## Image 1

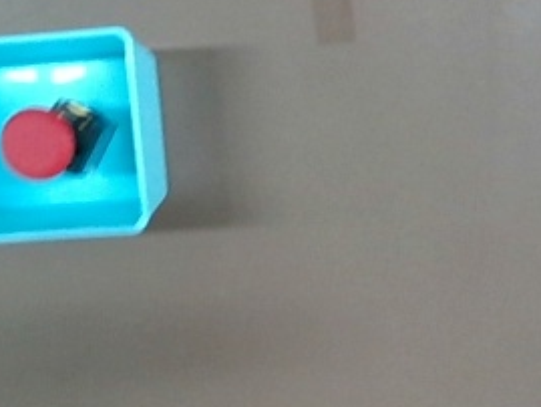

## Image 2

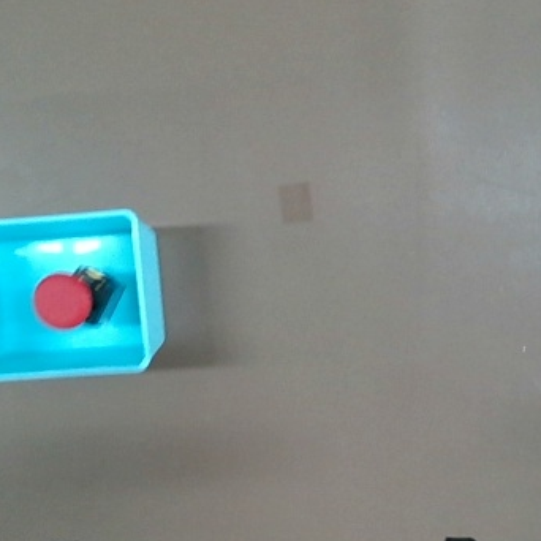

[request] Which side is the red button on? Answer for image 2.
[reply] left
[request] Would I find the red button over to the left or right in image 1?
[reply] left
